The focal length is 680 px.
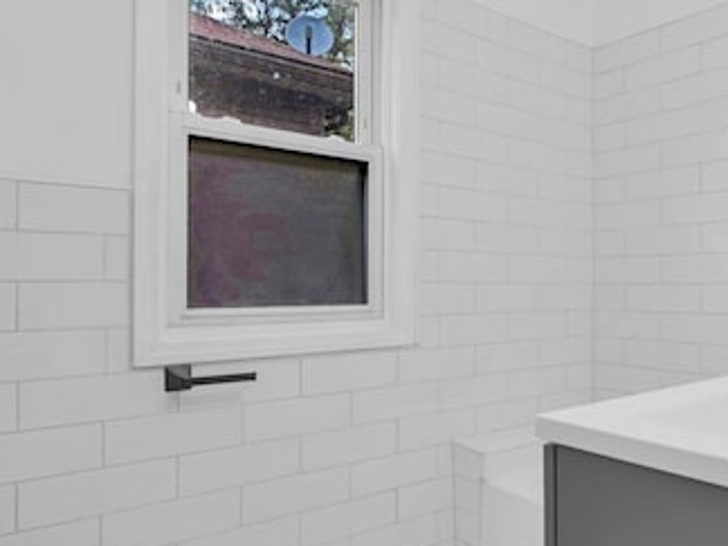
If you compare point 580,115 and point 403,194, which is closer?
point 403,194

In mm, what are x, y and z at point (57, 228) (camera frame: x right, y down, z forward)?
(-692, -103, 1710)

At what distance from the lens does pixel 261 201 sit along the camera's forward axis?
212cm

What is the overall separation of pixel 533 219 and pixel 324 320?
94 centimetres

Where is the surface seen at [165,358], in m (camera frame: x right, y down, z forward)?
(-0.49, 0.22, 1.82)

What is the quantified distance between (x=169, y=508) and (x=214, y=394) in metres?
0.31

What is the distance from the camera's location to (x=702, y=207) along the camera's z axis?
7.59 ft

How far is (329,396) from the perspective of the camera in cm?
210

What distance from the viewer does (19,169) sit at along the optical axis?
1.67 m

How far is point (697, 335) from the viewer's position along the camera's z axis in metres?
2.33

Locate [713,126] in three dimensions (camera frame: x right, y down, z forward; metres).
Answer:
(1.26, -0.53, 2.28)

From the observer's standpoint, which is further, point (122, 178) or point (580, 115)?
point (580, 115)

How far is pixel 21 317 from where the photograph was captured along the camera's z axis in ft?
5.47

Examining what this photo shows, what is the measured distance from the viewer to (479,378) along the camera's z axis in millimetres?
2422

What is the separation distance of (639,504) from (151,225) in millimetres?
1429

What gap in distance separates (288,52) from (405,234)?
2.21 feet

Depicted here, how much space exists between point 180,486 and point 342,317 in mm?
686

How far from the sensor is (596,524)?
766mm

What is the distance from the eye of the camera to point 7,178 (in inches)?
65.4

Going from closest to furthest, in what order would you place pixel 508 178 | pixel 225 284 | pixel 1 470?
pixel 1 470
pixel 225 284
pixel 508 178

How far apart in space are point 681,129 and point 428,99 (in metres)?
0.97

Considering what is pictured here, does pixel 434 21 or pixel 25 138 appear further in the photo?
pixel 434 21

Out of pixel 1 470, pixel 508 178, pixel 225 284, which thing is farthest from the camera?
pixel 508 178
